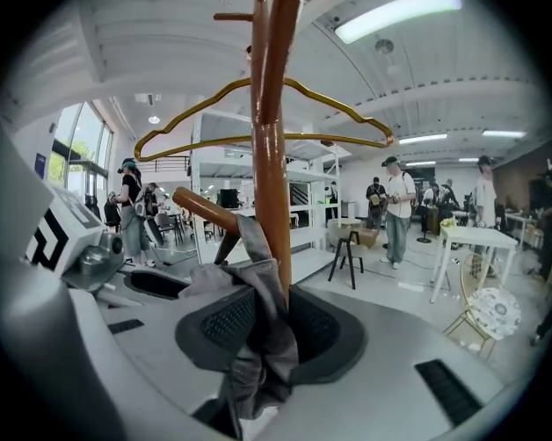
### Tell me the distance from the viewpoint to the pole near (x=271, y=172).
116 millimetres.

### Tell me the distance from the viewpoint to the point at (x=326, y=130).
2623 millimetres.

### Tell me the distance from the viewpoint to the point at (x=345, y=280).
1591 millimetres.

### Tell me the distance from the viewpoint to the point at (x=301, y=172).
1473 millimetres.

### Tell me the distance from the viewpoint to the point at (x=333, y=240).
1557 millimetres.

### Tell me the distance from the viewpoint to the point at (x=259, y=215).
125 millimetres.

